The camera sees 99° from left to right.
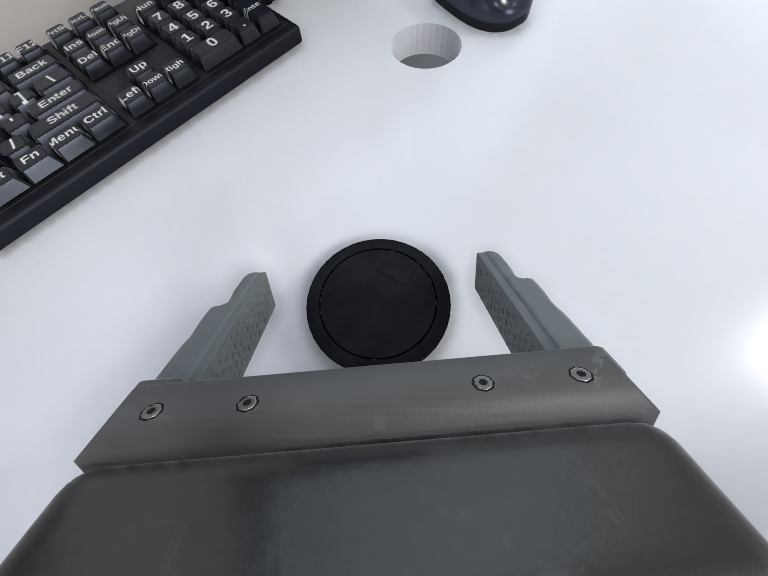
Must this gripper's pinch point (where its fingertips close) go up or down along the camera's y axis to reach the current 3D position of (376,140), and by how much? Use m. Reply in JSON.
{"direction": "up", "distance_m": 0.103}

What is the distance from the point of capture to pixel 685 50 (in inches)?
10.27

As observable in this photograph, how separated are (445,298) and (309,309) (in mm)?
71

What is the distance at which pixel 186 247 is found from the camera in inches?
8.35

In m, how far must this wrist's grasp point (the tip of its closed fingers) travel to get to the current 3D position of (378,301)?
0.01

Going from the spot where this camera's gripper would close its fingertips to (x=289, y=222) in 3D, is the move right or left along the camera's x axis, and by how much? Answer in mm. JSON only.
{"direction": "left", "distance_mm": 56}

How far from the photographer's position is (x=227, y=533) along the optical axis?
48 mm

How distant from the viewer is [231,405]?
0.07m

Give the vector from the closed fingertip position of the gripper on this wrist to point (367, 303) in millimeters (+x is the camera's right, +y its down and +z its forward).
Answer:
(-3, 12, 7)

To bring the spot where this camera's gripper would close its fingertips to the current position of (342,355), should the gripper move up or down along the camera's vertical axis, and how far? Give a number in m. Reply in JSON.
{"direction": "down", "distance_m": 0.037}

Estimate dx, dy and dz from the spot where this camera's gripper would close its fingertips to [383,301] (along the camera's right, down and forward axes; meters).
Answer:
(0.005, 0.011, 0.007)

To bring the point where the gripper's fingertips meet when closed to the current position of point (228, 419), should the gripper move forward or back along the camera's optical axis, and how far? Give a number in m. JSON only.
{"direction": "back", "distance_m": 0.097}

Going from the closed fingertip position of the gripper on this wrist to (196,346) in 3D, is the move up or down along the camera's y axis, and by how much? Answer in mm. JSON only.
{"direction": "down", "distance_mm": 24}

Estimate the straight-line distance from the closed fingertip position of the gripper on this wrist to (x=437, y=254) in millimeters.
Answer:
56

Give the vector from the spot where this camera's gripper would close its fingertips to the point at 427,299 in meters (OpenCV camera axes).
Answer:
(0.028, 0.010, 0.007)

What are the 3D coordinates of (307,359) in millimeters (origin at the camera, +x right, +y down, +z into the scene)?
(-42, 39, 181)

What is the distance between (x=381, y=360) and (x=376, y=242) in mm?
66

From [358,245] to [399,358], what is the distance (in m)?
0.07

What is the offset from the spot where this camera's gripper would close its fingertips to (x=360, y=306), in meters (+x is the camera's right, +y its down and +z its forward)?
(-0.007, 0.014, 0.007)

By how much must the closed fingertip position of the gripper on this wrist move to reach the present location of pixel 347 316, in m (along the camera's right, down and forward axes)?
(-0.013, 0.019, 0.005)
